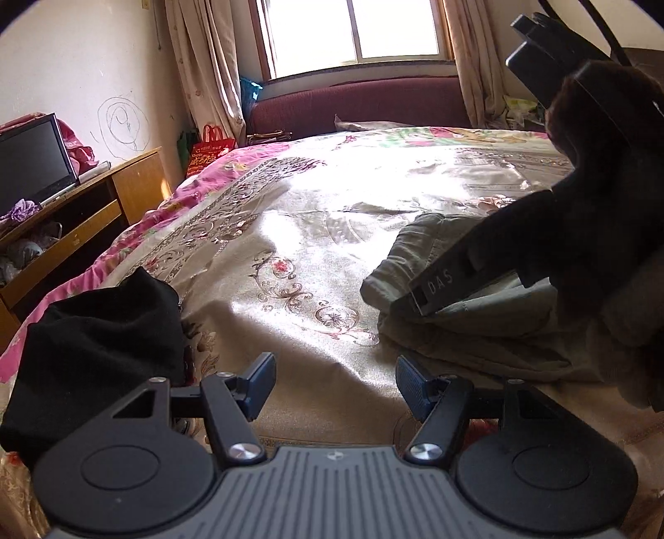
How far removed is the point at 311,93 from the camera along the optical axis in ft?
6.16

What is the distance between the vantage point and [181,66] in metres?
1.69

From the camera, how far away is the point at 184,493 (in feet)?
0.14

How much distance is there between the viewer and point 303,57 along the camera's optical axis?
190.5cm

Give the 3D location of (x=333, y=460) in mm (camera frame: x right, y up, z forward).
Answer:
(0, -36, 58)

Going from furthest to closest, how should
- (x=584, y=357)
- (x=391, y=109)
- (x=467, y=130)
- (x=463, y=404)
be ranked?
(x=391, y=109), (x=467, y=130), (x=584, y=357), (x=463, y=404)

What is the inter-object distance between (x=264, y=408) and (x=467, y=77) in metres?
2.34

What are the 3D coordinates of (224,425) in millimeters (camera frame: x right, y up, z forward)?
(-28, -35, 70)

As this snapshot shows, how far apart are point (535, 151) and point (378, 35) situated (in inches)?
73.79

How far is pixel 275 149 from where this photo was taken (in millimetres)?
1125

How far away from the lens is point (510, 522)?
36mm

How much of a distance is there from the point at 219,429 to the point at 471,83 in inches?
94.44

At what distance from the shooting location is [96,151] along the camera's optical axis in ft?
4.12

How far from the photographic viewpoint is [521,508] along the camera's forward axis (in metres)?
0.04

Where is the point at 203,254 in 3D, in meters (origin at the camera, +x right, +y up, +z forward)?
(-0.195, 0.051, 0.428)

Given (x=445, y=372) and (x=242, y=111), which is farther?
(x=242, y=111)

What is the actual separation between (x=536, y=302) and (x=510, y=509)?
177mm

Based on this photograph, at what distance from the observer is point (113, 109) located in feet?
4.28

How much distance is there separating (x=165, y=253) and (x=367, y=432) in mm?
435

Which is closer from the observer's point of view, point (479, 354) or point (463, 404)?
point (463, 404)

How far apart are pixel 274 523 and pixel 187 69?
2586 millimetres

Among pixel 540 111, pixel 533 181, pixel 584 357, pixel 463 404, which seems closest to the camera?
pixel 463 404
